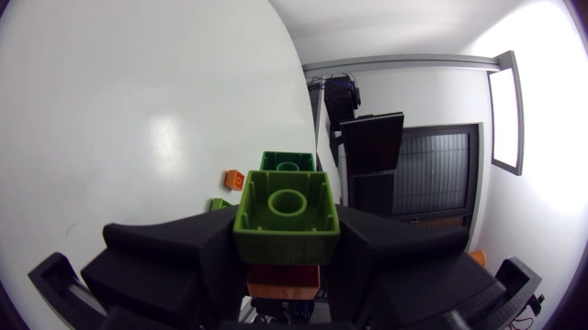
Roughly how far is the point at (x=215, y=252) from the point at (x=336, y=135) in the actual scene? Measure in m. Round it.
1.67 meters

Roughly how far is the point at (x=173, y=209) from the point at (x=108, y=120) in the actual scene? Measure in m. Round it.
0.15 meters

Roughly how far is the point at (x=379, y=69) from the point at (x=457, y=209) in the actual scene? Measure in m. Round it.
2.48 meters

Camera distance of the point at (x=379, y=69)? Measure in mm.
877 millimeters

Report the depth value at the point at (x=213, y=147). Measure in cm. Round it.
36 centimeters

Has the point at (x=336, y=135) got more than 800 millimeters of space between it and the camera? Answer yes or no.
Yes

